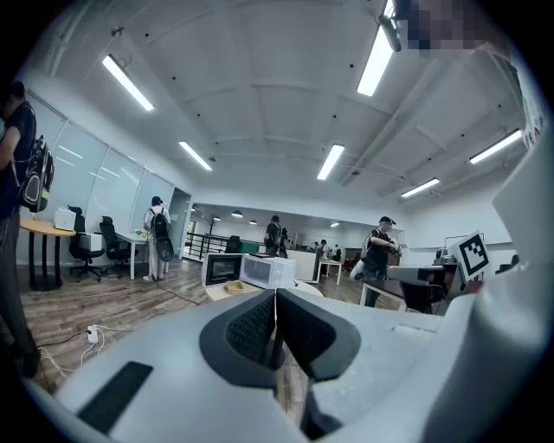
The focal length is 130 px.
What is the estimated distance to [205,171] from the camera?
15.516 ft

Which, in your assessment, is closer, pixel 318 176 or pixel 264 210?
pixel 318 176

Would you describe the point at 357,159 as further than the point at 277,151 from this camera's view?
No

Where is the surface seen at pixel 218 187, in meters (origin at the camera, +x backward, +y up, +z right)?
(-4.571, 1.339, -2.165)

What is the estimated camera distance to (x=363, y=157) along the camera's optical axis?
275.5 centimetres

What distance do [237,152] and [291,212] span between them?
268.5cm

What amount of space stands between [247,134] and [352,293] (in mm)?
5330

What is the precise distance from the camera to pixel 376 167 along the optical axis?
9.995 feet

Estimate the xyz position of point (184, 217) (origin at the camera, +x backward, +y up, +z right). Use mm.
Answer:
(-4329, 208, -3433)

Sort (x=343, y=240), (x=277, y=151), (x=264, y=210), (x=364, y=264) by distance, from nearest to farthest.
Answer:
(x=364, y=264) < (x=277, y=151) < (x=264, y=210) < (x=343, y=240)

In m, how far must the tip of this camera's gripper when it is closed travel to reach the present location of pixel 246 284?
1.117

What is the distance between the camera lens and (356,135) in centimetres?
241.1

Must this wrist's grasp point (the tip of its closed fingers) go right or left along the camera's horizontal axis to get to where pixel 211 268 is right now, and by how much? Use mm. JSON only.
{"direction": "left", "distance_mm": 491}

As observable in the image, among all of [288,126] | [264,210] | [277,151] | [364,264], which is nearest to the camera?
[364,264]

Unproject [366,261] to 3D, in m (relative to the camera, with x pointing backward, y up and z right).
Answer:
(-1.945, -0.662, 1.538)

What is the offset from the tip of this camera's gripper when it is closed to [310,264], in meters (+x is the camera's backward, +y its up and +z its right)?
(-3.793, -1.228, 1.035)

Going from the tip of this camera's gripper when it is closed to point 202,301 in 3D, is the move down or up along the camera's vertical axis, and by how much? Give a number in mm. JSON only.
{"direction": "down", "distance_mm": 1247}

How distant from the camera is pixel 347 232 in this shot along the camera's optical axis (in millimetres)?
5596

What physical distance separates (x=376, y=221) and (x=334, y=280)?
2684 millimetres

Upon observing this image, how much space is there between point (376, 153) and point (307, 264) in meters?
3.560

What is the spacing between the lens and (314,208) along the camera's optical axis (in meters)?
4.228

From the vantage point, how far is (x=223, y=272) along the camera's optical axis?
1003mm

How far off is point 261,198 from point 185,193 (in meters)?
2.878

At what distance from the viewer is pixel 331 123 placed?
7.659ft

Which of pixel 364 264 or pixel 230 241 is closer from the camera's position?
pixel 364 264

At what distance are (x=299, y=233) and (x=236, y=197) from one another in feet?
9.852

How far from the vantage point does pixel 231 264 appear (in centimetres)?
107.2
